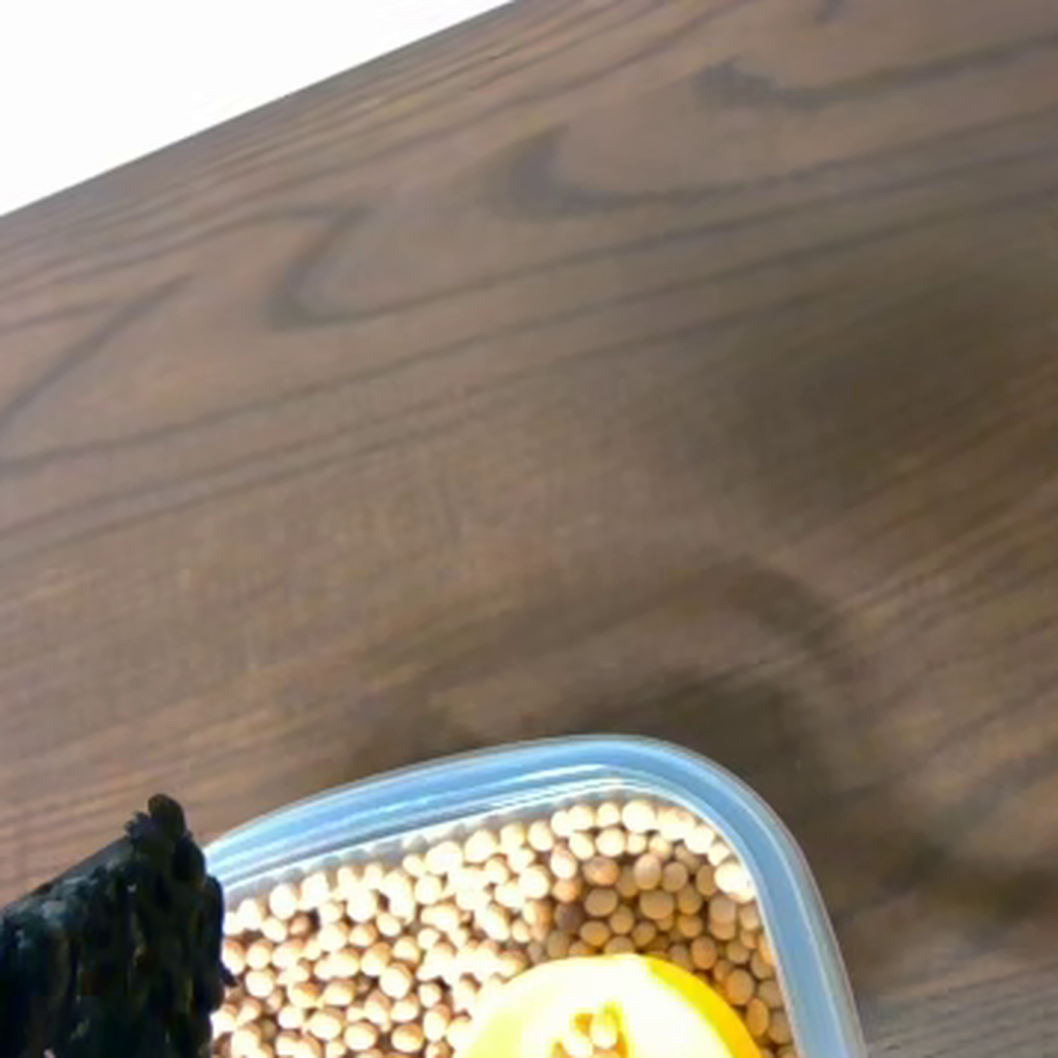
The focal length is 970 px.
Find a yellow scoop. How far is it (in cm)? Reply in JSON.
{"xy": [626, 1006], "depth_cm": 17.8}
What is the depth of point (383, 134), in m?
0.351
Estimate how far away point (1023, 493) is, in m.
0.263
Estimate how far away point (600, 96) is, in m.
0.334
